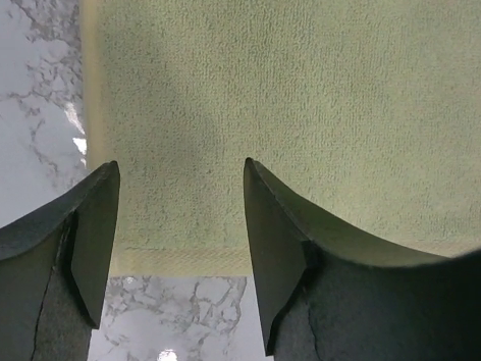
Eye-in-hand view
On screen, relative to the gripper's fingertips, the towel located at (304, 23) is higher.
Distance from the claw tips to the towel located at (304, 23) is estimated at 8.8 cm.
